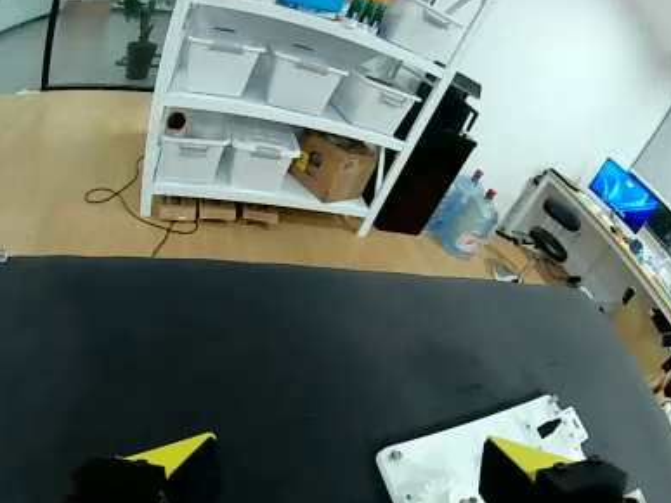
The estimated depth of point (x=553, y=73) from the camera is 190 centimetres.
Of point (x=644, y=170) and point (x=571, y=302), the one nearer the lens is point (x=571, y=302).
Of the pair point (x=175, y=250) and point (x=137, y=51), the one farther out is point (x=137, y=51).
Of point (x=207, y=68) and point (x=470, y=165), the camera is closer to point (x=207, y=68).
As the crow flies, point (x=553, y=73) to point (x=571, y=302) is 199 centimetres.
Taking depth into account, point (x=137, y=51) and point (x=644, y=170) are 439 centimetres apart.
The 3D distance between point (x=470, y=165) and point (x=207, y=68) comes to 176 centimetres.
